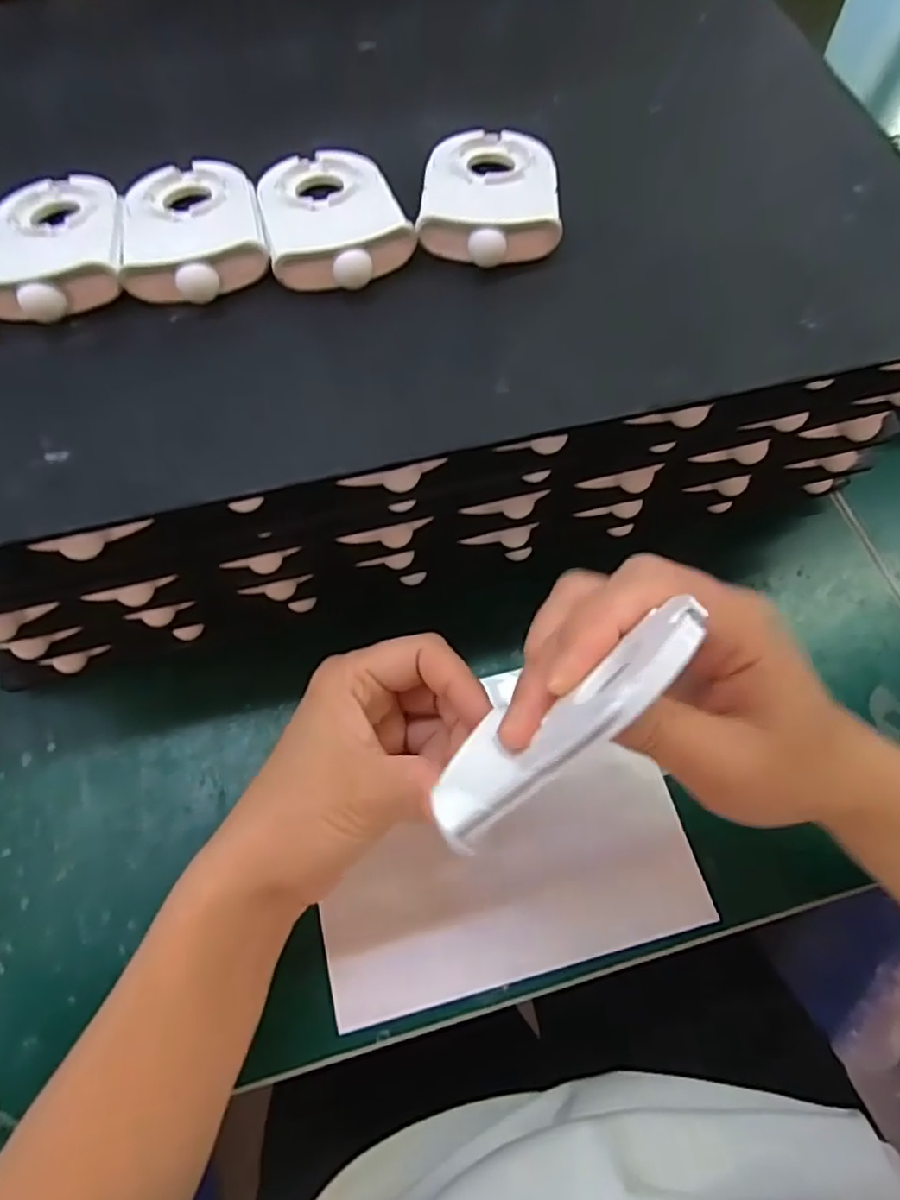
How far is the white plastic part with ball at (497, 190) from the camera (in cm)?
27.7
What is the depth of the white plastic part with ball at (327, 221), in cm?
27.3
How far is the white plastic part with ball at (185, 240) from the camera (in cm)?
27.0
